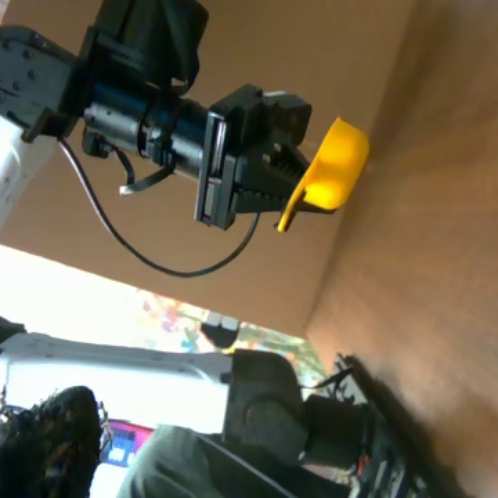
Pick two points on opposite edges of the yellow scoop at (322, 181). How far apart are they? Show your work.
Real size ~ 3.6 cm
Opposite edges: (306, 172), (348, 197)
Size in pixels = sqrt((348 - 306)**2 + (197 - 172)**2) = 49 px
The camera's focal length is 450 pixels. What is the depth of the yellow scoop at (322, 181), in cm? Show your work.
Depth = focal length * real size / size in pixels = 450 * 3.6 / 49 = 33.1 cm
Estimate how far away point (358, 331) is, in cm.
63.3
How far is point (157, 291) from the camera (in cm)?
94.5
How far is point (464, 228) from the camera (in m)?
0.43
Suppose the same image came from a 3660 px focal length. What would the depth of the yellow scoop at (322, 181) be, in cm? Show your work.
Depth = focal length * real size / size in pixels = 3660 * 3.6 / 49 = 268.9 cm
